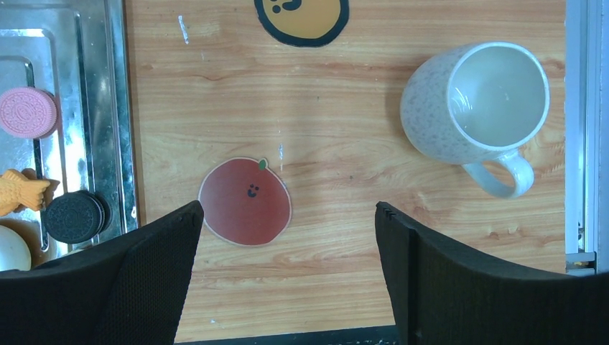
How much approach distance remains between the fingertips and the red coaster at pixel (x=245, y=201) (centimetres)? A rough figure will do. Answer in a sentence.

Measured along the approach axis, the fingertips are short of the red coaster at pixel (x=245, y=201) by 9cm.

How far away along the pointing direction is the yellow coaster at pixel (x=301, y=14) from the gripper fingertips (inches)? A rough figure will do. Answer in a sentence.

The yellow coaster at pixel (x=301, y=14) lies ahead of the gripper tips, along the gripper axis, by 9in.

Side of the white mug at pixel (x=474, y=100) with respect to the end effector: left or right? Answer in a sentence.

In the photo, the white mug at pixel (x=474, y=100) is found to the right of the gripper.

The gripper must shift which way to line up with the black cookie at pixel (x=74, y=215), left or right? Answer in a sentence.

For alignment with the black cookie at pixel (x=74, y=215), the direction of travel is left.

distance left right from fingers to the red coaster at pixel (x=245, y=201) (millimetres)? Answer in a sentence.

To line the gripper up with the red coaster at pixel (x=245, y=201), it needs to move 48mm left.

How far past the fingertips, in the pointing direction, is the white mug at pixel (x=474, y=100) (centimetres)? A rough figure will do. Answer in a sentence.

The approach depth from the fingertips to the white mug at pixel (x=474, y=100) is about 15cm.

